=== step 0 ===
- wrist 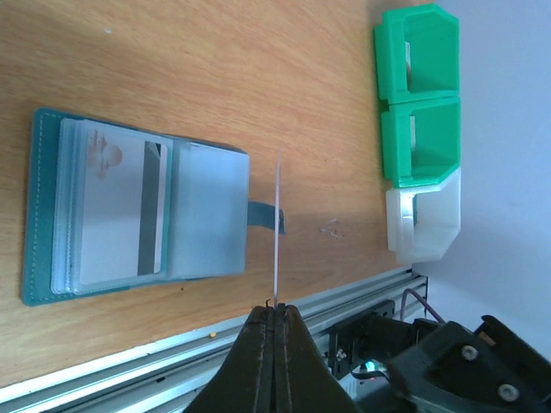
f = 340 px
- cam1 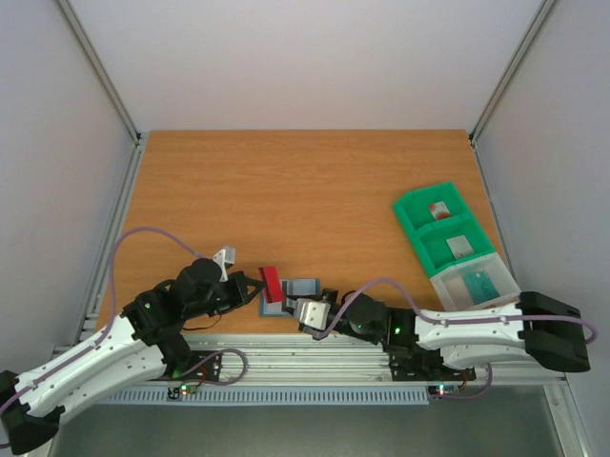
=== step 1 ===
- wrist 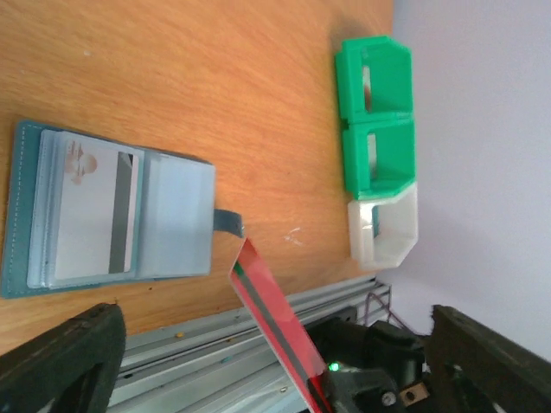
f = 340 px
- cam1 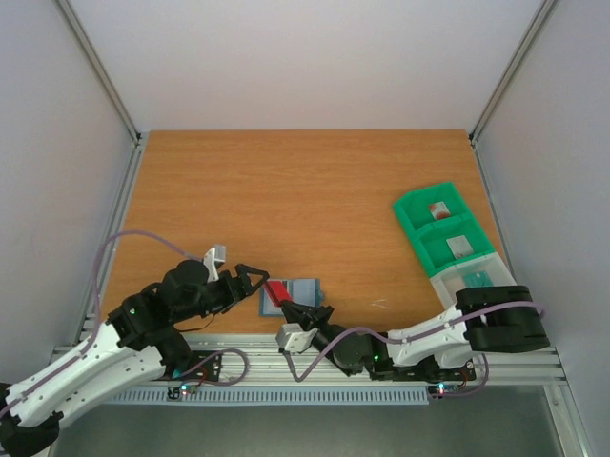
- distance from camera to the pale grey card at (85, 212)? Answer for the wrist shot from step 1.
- 214 millimeters
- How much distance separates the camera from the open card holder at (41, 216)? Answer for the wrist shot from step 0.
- 174 millimeters
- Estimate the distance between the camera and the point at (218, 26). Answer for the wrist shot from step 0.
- 265 millimeters
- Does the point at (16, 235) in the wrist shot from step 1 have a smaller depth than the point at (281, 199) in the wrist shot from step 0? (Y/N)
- Y
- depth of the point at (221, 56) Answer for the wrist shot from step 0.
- 268 millimeters
